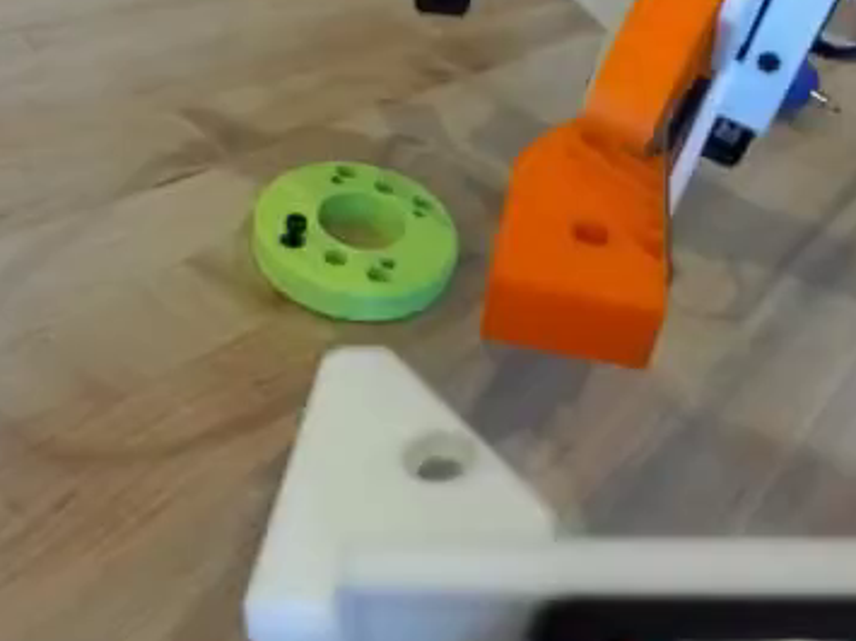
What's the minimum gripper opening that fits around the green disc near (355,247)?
9 centimeters.

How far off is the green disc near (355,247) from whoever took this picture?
39 centimeters.

